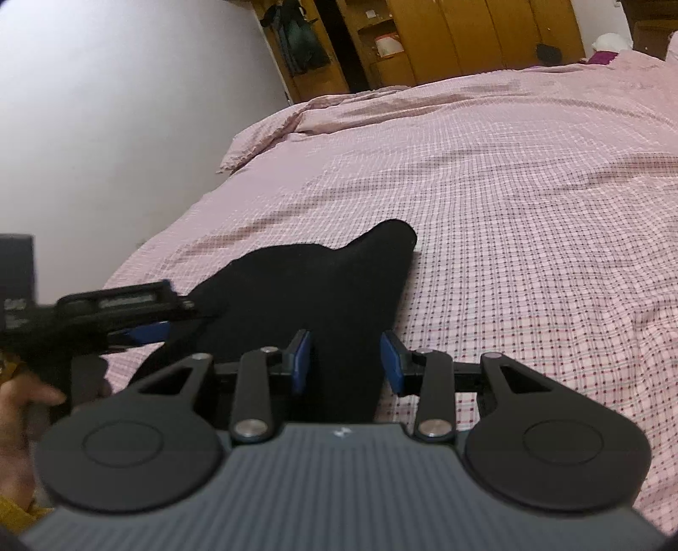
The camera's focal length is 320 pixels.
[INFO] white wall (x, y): 127,106
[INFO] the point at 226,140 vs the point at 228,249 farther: the point at 226,140
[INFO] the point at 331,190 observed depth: 48.7 cm
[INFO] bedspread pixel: 530,212
